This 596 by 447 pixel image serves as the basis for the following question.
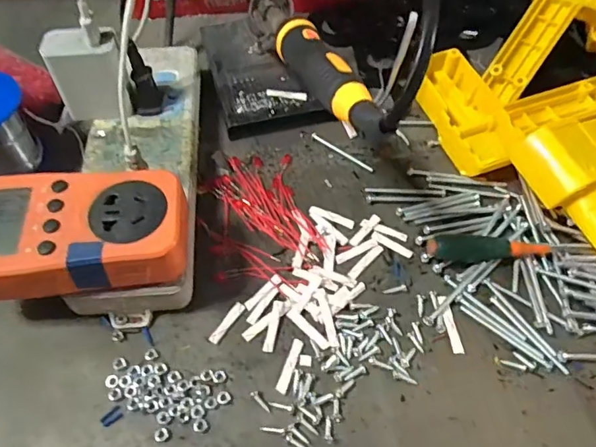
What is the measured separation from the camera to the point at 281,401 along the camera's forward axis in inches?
10.45

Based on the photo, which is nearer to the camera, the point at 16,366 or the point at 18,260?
the point at 18,260

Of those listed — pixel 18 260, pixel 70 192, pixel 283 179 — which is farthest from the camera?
pixel 283 179

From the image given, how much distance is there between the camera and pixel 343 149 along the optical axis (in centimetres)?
37.5

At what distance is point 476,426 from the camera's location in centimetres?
26.5

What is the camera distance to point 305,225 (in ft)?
1.089

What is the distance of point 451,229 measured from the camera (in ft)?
1.100

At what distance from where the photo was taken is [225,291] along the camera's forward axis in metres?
0.308

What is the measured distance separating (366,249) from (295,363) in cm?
9.3

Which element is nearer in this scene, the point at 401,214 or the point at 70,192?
the point at 70,192

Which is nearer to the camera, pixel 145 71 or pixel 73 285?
pixel 73 285

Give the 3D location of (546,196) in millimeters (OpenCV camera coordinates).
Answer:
(159, -17, 318)

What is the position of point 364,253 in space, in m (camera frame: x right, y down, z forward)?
(0.044, 0.020, 0.323)

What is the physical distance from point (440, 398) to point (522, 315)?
7.6 centimetres

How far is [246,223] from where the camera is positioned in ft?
1.087

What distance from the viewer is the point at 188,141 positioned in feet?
1.103

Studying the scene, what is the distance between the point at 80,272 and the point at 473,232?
248 mm

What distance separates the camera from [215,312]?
0.299m

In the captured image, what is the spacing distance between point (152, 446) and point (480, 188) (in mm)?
276

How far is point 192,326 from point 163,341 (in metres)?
0.020

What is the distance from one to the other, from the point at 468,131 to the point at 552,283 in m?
0.137

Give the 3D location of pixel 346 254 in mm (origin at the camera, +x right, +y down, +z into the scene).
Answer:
(32, 21, 321)

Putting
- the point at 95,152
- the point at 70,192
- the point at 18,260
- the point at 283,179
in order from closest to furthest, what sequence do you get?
1. the point at 18,260
2. the point at 70,192
3. the point at 95,152
4. the point at 283,179
